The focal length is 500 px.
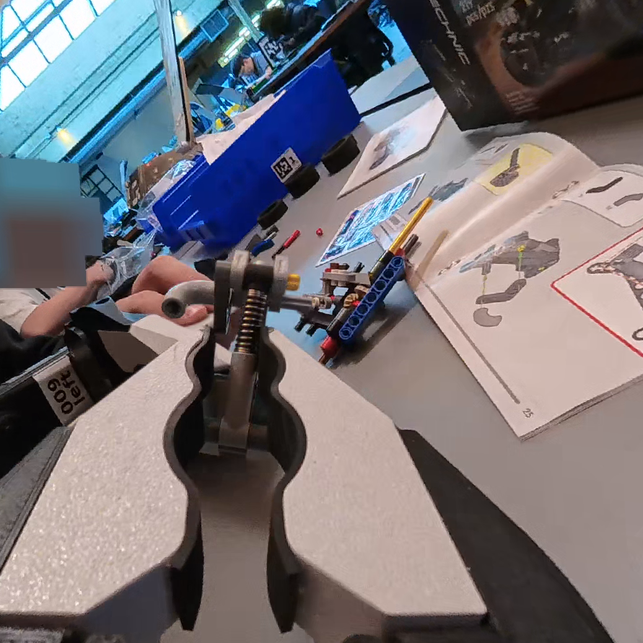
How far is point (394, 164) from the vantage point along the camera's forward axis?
0.51 metres

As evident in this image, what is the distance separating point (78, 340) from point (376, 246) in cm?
22.5

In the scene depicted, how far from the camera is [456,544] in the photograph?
0.07m

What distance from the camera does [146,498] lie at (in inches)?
2.86

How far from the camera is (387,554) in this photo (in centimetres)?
7.0

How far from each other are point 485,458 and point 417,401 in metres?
0.05

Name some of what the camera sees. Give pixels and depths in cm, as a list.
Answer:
- open instruction booklet (554, 283): 23.0 cm
- blue beam (361, 303): 28.6 cm
- grey lego assembly (245, 296): 14.7 cm
- blue bin (251, 167): 71.3 cm

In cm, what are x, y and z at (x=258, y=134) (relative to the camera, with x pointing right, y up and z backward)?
(-9.3, 24.9, -70.8)

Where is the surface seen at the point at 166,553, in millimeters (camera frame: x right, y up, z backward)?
(-22, -33, -64)

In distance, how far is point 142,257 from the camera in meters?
1.10

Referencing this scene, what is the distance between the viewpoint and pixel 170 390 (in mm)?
99

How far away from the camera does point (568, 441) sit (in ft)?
0.55

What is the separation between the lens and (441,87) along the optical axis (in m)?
0.43
